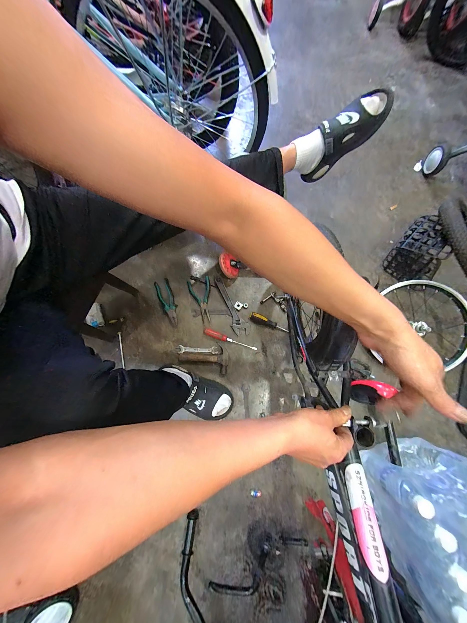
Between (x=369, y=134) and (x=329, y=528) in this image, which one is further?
(x=369, y=134)

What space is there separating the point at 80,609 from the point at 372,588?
78.6 cm

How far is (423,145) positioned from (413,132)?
14.2 centimetres

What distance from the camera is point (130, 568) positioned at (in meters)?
0.54

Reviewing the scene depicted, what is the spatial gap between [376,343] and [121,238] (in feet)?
1.82

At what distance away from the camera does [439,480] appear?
0.45 meters

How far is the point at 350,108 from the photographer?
54.8 cm

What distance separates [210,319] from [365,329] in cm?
55.2

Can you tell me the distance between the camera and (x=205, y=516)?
0.60m

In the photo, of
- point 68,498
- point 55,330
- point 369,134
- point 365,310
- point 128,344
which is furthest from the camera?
point 128,344

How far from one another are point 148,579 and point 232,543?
243mm

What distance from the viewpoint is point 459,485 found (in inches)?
16.81

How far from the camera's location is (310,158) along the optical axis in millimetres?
628

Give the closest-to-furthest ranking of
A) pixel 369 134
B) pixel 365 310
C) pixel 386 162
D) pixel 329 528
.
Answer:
pixel 365 310, pixel 329 528, pixel 369 134, pixel 386 162

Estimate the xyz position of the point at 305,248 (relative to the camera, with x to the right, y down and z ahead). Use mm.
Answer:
(82, -72, 225)

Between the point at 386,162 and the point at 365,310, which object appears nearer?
the point at 365,310

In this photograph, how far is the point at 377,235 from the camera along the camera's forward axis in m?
0.84

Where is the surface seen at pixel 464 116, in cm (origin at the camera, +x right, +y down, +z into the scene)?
(121.6, -102.4, 103.4)

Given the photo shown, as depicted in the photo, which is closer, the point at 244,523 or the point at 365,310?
the point at 365,310

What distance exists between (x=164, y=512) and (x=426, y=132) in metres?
1.66

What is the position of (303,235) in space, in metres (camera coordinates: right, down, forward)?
(0.079, -0.085, 0.221)

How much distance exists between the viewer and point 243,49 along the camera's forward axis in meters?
0.45

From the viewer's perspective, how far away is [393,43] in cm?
113.8
